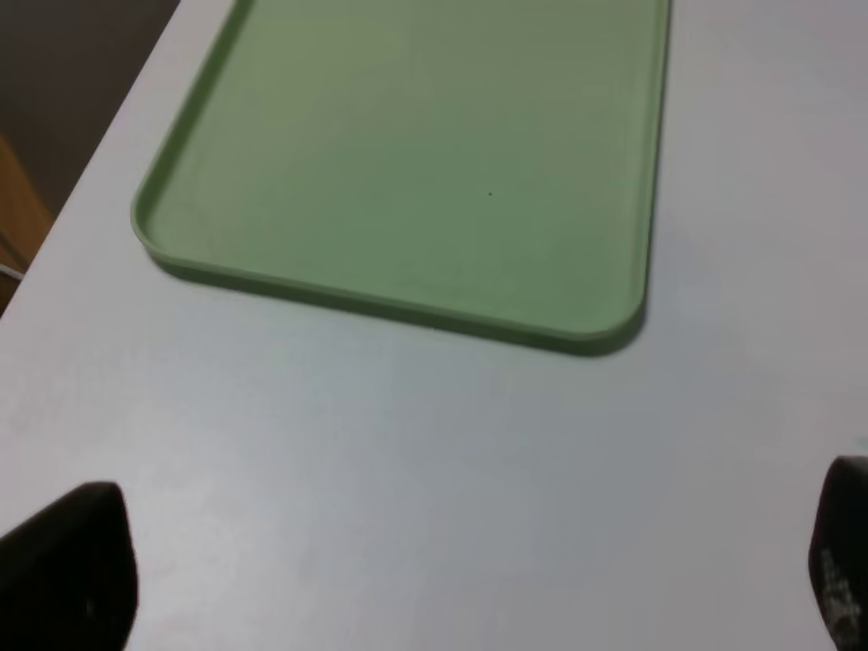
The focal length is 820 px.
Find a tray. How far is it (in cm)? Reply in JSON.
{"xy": [438, 163], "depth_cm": 46.4}
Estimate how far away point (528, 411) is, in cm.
38.7
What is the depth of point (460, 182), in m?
0.46
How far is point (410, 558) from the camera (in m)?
0.35
